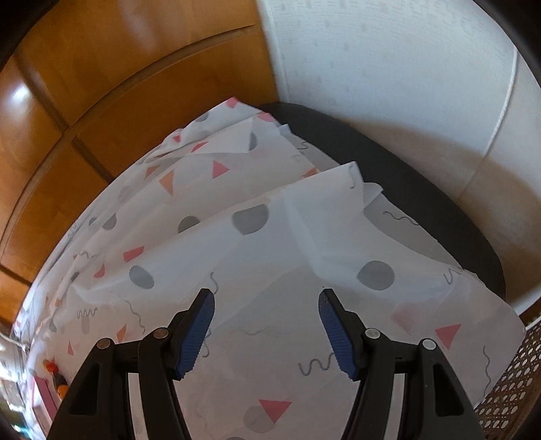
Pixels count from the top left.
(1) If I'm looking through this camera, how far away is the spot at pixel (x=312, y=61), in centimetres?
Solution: Approx. 25.7 cm.
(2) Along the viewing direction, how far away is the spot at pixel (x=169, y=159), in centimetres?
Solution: Approx. 27.5 cm.
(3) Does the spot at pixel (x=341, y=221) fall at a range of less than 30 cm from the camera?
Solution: Yes.
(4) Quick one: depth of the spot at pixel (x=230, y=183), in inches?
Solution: Approx. 9.8 in.
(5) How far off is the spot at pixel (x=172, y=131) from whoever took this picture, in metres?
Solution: Approx. 0.317 m.
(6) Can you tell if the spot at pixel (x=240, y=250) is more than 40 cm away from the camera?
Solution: No.
